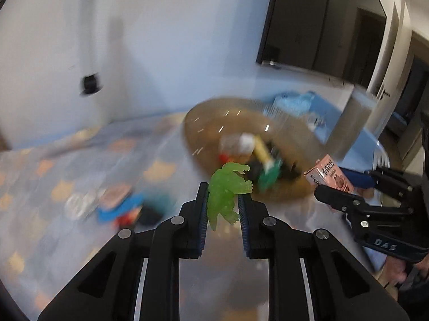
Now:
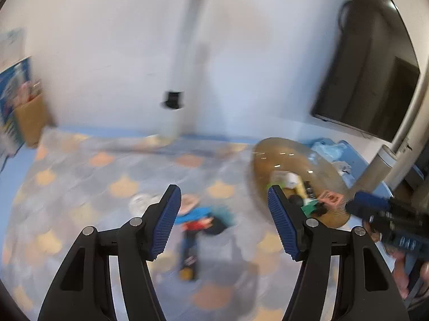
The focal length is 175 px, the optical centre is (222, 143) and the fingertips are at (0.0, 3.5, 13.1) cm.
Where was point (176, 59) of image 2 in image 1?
[81, 42]
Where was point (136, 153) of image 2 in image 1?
[70, 152]
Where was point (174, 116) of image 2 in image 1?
[94, 101]
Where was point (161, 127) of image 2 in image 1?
[89, 117]
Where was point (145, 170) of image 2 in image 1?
[78, 168]
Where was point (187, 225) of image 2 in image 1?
[119, 221]
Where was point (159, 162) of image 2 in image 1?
[90, 155]
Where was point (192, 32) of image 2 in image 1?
[93, 10]
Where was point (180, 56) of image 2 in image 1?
[83, 37]
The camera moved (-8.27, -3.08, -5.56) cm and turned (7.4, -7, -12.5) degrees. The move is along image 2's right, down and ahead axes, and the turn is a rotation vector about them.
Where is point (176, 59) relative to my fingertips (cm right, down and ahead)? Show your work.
Match in image 1: (81, 42)
Lens distortion: too large to triangulate
Depth by eye ≈ 27.4 cm
Right of the camera ≈ -8.0 cm
Down from the camera ≈ -14.9 cm
From the fingertips = (right, down, depth) − fingertips = (-8.0, -14.9, 27.4) − (0.0, 3.5, 13.1) = (-8.0, -18.4, 14.3) cm
Would closing now pinch that exact spot? no
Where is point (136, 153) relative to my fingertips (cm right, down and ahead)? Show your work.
Match in image 1: (70, 152)
Lens distortion: too large to triangulate
Depth by eye ≈ 32.8 cm
Right of the camera ≈ -17.6 cm
Down from the camera ≈ 2.0 cm
From the fingertips = (right, down, depth) − fingertips = (-17.6, 2.0, 32.8) − (0.0, 3.5, 13.1) = (-17.6, -1.5, 19.7) cm
Would closing now pinch that exact spot? no
